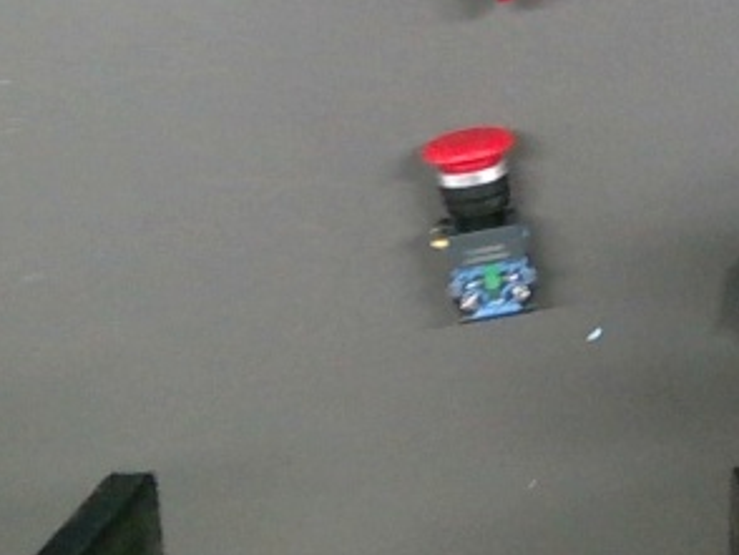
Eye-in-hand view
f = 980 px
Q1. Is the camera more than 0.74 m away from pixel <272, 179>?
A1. No

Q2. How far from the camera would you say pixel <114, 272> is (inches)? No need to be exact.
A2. Looks like 18 in.

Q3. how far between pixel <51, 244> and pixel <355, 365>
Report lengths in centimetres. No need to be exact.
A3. Just about 14 cm.

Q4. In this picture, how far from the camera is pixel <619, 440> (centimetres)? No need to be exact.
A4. It's roughly 46 cm from the lens.

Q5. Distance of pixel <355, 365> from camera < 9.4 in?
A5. No

